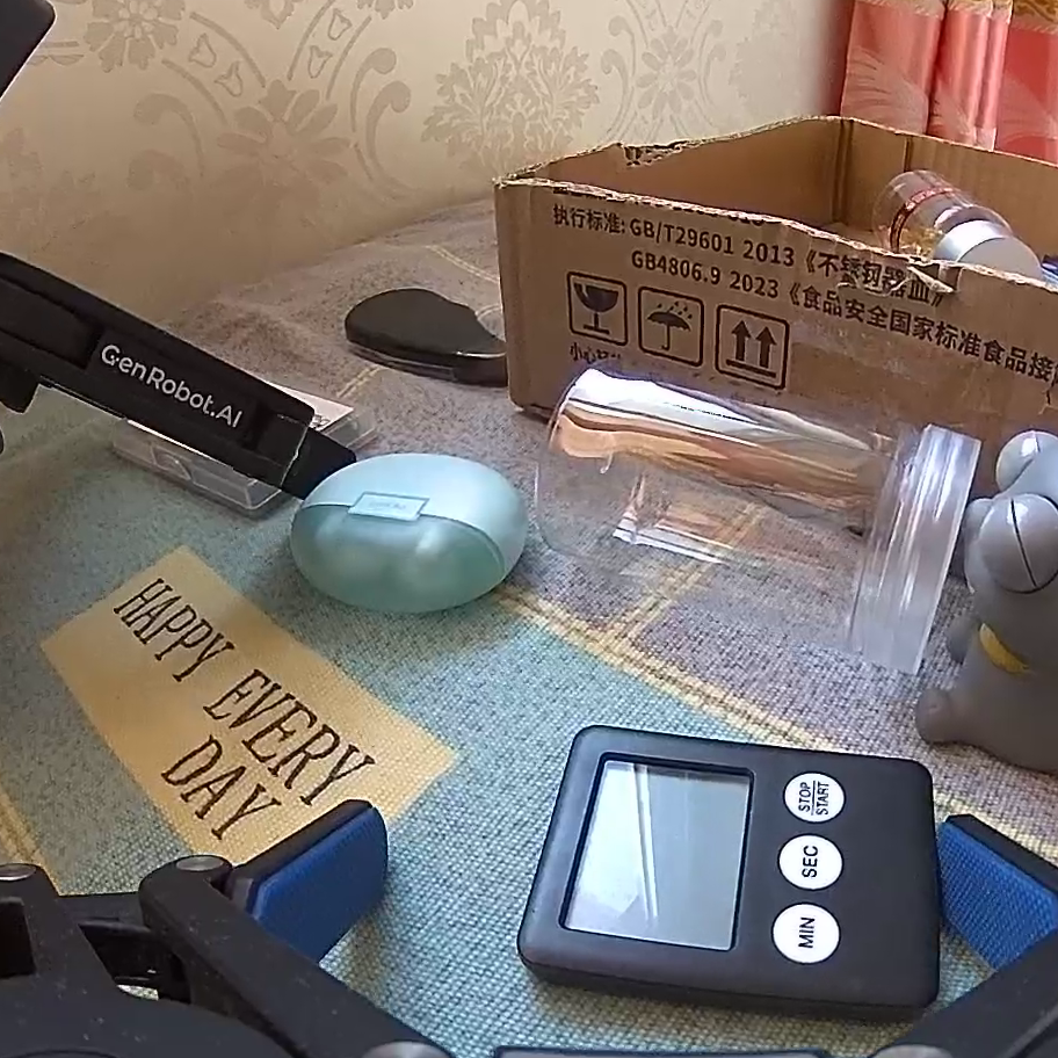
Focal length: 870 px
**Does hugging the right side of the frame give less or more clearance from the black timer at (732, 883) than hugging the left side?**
less

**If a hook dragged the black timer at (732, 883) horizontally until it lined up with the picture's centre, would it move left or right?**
left

